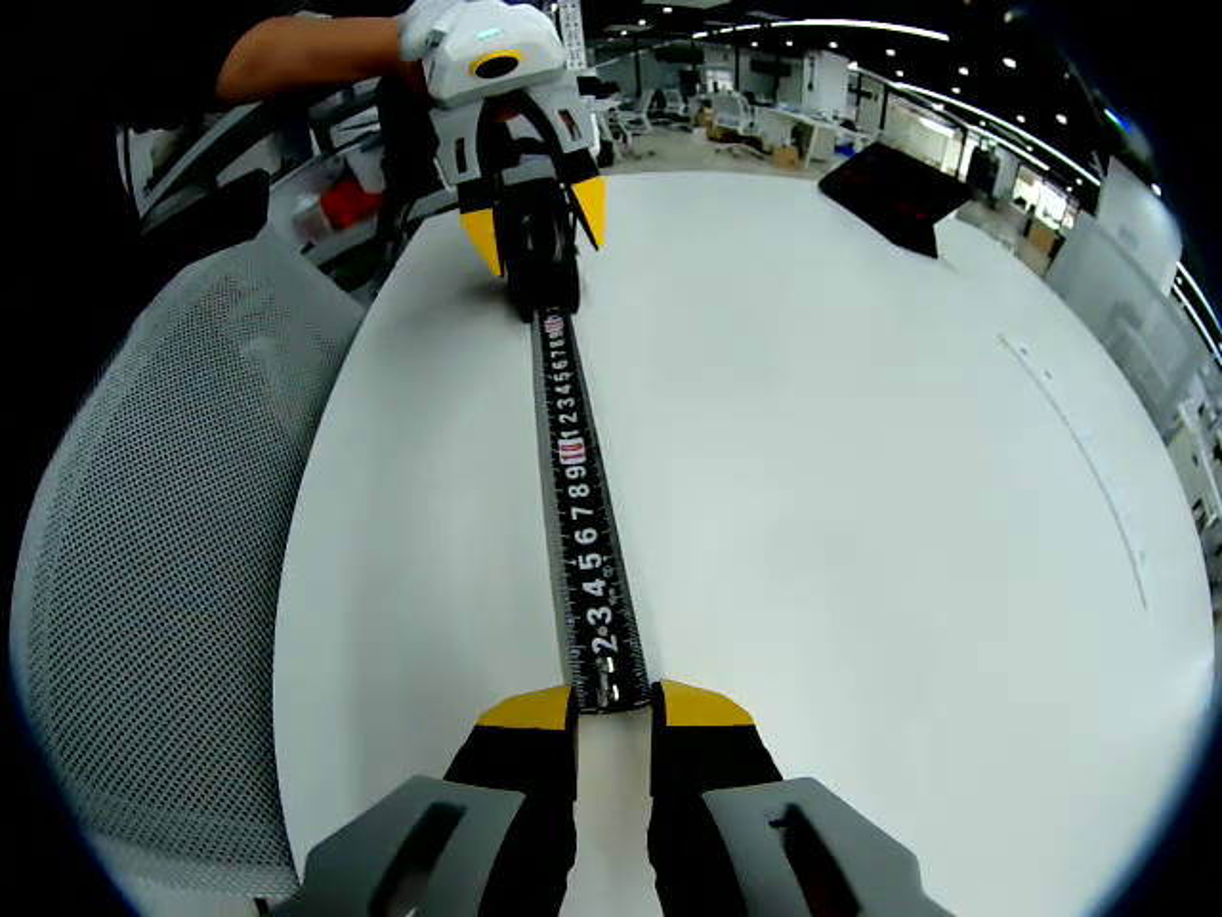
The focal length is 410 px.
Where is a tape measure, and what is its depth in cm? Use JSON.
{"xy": [608, 677], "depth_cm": 11.6}
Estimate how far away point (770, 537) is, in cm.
15.4
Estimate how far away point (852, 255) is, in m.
0.289
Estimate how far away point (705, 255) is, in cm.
28.7
